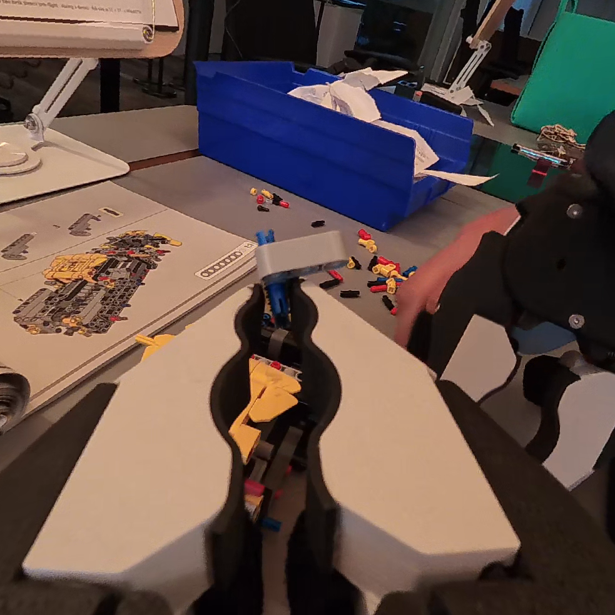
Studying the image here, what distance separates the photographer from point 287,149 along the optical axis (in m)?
0.569

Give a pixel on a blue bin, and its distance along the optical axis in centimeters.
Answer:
[320,141], 54.0 centimeters

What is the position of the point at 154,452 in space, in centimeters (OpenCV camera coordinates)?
(-2.5, 2.3, 7.8)

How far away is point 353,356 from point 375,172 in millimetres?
450

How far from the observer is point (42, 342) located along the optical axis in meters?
0.286

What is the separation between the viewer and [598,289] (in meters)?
0.203

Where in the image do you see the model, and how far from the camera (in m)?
[268, 401], 0.199 m

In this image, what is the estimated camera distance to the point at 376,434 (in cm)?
8.4

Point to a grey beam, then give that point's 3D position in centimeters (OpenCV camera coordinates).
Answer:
(301, 257), at (-0.2, -1.2, 12.7)

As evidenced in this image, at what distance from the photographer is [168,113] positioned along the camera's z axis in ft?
2.515

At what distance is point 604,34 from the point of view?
122.3 centimetres

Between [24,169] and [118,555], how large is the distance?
49.9 centimetres

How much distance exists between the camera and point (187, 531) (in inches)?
2.59

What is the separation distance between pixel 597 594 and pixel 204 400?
2.50 inches

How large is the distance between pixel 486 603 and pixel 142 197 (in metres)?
0.488

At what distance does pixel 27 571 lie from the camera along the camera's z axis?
0.197ft

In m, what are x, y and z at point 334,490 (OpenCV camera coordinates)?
(0.004, 0.027, 0.073)
